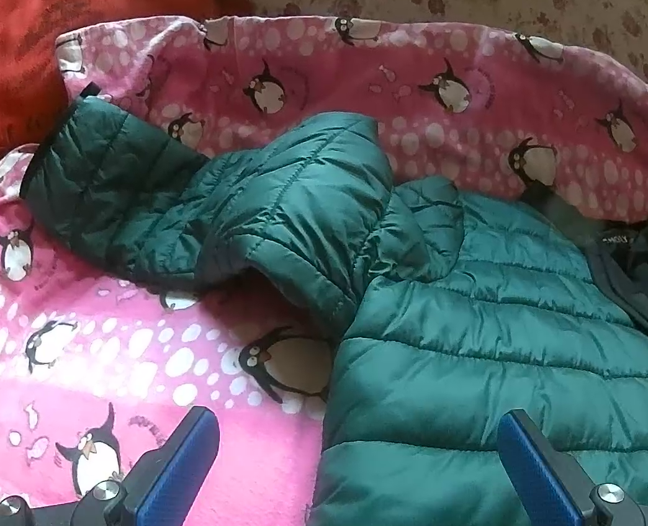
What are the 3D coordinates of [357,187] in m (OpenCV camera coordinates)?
(0.017, -0.040, 0.200)

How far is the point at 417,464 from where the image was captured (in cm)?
11.8

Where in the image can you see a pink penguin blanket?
(22, 344)

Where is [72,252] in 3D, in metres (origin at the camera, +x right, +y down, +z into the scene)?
(-0.225, -0.017, 0.290)

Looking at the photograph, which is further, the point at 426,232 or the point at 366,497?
the point at 426,232

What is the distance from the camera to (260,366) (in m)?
0.193

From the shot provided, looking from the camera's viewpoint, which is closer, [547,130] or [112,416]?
[112,416]

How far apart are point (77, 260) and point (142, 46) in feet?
0.725

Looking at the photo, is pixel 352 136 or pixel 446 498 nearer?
pixel 446 498

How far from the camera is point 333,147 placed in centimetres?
21.8

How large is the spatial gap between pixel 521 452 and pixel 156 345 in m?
0.207

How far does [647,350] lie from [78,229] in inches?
16.87

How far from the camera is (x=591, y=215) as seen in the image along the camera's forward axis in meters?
0.320

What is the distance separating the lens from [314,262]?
17.1 centimetres

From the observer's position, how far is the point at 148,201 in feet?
1.068

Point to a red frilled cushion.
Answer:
(40, 65)

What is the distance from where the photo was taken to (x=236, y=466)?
0.146 metres

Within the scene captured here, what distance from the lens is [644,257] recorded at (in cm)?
26.2

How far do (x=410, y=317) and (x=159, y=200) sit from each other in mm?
263
